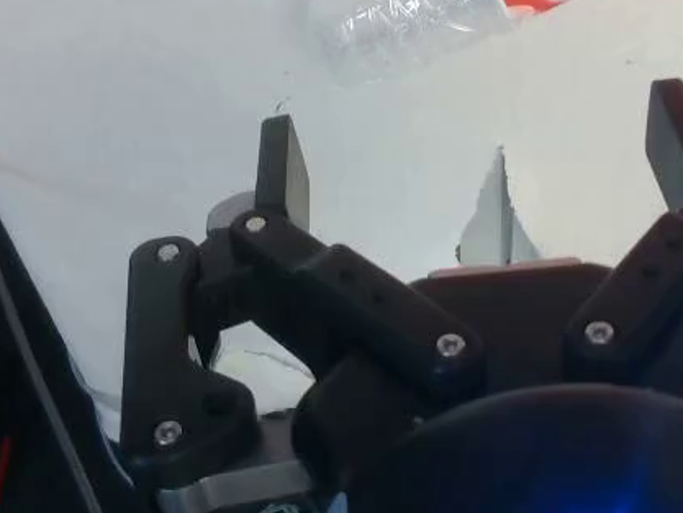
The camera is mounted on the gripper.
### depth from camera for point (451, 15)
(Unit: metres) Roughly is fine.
Roughly 0.56 m from the viewpoint.

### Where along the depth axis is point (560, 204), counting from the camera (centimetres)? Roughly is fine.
Close to 73 cm.

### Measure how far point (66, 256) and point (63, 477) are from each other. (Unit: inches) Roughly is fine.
My estimate is 19 in.

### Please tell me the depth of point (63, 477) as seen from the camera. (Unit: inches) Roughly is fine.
46 in or so.

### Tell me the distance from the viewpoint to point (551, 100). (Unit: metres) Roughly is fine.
0.66 m, roughly.

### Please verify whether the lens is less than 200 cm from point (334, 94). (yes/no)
yes

